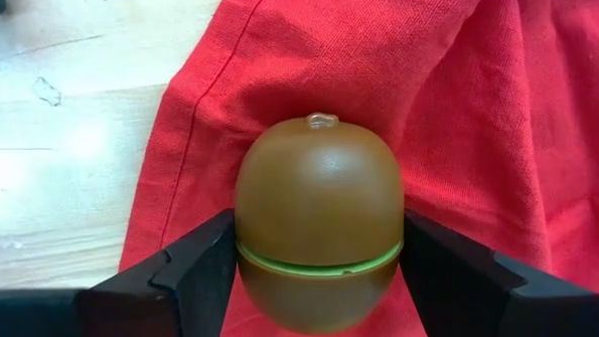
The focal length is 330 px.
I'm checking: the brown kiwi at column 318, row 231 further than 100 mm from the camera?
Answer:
nope
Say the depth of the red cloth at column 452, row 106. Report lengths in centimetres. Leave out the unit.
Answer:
10.9
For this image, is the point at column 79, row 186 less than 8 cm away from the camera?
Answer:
nope
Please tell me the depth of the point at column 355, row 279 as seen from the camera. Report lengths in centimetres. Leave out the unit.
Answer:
8.4
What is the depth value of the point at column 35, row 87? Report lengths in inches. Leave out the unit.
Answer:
4.2
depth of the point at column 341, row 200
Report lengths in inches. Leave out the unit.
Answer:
3.2
